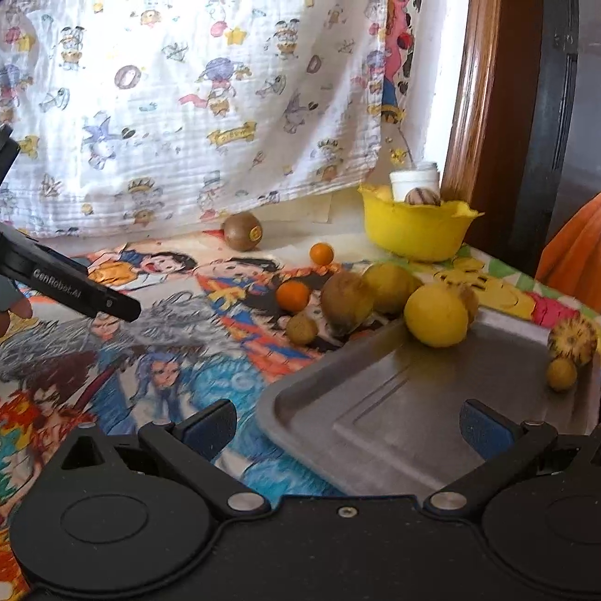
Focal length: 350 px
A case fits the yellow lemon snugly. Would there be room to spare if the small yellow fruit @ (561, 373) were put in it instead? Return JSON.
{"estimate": "yes"}
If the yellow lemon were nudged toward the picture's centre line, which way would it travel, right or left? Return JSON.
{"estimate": "left"}
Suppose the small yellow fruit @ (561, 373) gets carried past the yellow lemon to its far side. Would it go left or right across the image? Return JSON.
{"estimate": "left"}
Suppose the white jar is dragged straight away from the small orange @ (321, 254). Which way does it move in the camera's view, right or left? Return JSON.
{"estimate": "right"}
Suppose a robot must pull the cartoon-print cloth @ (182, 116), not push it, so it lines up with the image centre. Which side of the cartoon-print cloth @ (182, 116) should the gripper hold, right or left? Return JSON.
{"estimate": "right"}
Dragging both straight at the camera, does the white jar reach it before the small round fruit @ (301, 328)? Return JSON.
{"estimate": "no"}
